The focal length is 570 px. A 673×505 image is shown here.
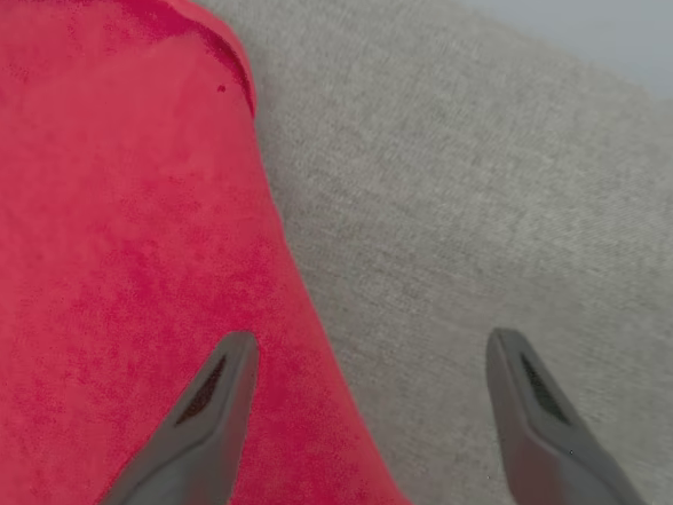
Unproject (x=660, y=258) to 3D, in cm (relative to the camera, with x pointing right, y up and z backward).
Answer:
(10.5, -0.2, -17.8)

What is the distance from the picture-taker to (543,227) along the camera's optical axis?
0.176 metres

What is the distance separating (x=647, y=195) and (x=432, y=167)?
0.073m

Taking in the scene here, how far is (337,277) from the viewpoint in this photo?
166 mm

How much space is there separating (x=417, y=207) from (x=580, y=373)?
70 mm

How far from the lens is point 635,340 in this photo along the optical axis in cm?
17.2

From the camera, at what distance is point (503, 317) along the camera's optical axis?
16.8 centimetres

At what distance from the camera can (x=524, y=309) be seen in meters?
0.169

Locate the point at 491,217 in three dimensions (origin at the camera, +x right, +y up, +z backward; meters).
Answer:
(0.049, 0.011, -0.175)

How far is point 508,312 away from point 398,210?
0.149 ft

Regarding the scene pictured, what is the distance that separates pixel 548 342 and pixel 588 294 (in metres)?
0.021

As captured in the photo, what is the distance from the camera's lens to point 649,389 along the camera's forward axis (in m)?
0.169

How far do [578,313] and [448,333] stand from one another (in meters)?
0.042

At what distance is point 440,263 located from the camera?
0.171m

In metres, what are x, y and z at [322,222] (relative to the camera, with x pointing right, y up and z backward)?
(-0.004, 0.009, -0.167)

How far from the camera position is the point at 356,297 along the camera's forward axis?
166 mm

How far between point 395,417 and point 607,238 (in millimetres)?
89

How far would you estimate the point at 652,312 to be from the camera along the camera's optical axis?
0.175m
